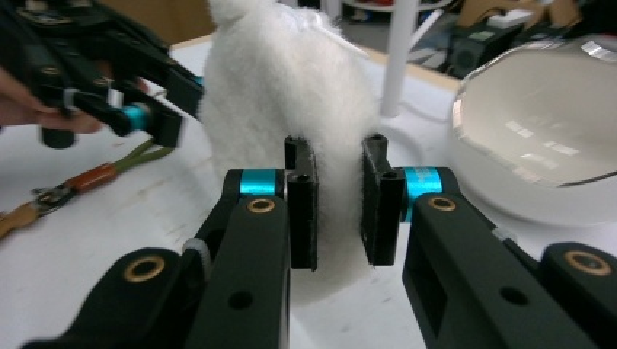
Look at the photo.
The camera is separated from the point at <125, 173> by 303 millimeters.
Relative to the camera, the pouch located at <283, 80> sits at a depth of 121 millimeters.
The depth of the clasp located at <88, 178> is 282 millimeters.
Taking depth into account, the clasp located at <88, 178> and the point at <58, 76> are 143 millimeters apart.
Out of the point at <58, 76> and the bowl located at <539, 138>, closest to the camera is the point at <58, 76>.
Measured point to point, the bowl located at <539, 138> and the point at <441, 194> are 223 millimeters apart.
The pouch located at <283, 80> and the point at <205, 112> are 71 millimeters apart.
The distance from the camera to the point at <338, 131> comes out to 109 millimeters.
